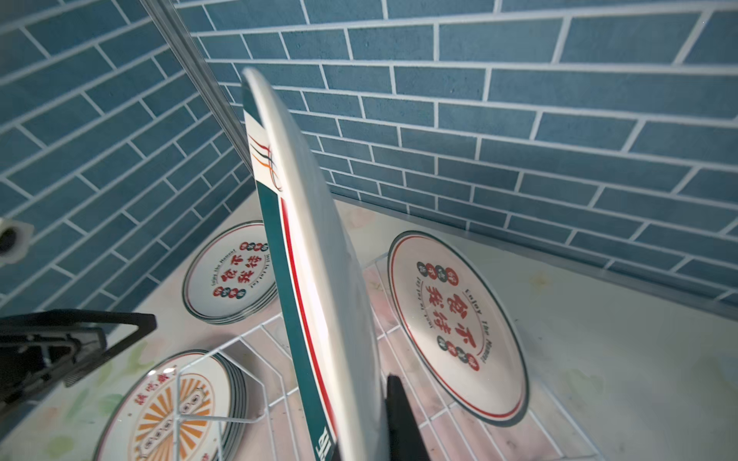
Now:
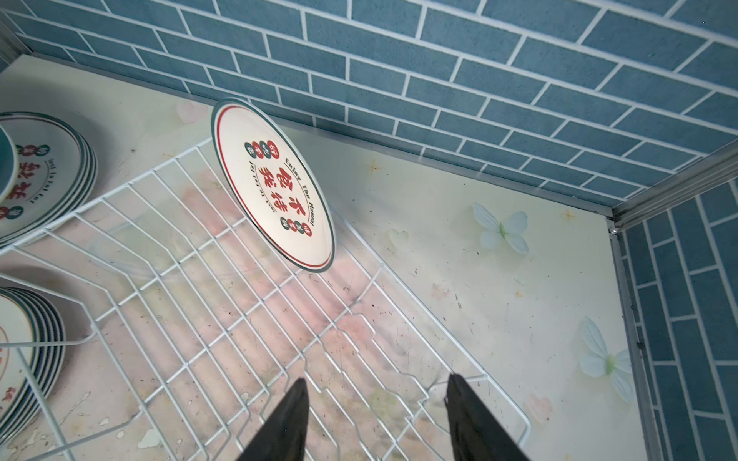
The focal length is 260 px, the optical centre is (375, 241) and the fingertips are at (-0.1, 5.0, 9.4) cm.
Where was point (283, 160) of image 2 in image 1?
[463, 289]
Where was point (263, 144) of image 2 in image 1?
[439, 268]
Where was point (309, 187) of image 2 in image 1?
[492, 325]
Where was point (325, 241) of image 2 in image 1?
[506, 385]
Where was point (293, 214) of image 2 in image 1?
[456, 340]
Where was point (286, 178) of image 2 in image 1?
[459, 305]
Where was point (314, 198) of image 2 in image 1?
[497, 339]
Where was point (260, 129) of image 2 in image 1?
[440, 255]
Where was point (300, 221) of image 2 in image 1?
[464, 350]
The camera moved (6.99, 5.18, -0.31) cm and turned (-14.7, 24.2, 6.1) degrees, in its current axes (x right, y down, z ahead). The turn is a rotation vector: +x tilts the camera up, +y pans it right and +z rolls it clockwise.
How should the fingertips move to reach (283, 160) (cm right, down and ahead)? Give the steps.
In image 1: (463, 289)
Lens distortion: small
Without the rotation = (463, 289) rotated by (14.7, -24.2, -6.1) degrees = (350, 217)
Shift in x = 350 - 283 = 67 px
Pixels from centre = 350 - 375 = -25 px
Depth = (focal length × move right - pixels from centre × move ahead) / shift = (260 × 6.99 - (-25) × (-0.31)) / 67 = (1817.4 - 7.75) / 67 = 1809.65 / 67 = 27.0 cm
Right of the camera ≈ -9.5 cm
Down from the camera ≈ -7.9 cm
Offset = (right, down, depth) - fingertips = (-9.5, -7.9, 27.0) - (-0.1, 5.0, 9.4) = (-9.4, -12.9, 17.6) cm
Would the fingertips close on that exact spot? no
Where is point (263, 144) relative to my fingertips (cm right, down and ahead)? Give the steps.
In image 1: (439, 268)
Lens distortion: small
Without the rotation = (439, 268) rotated by (14.7, -24.2, -6.1) degrees = (326, 199)
Shift in x = 326 - 263 = 63 px
Pixels from centre = 326 - 375 = -49 px
Depth = (focal length × move right - pixels from centre × move ahead) / shift = (260 × 6.99 - (-49) × (-0.31)) / 63 = (1817.4 - 15.19) / 63 = 1802.21 / 63 = 28.6 cm
Right of the camera ≈ -12.4 cm
Down from the camera ≈ -10.0 cm
Offset = (right, down, depth) - fingertips = (-12.4, -10.0, 28.6) - (-0.1, 5.0, 9.4) = (-12.3, -15.0, 19.2) cm
Would the fingertips close on that exact spot? no
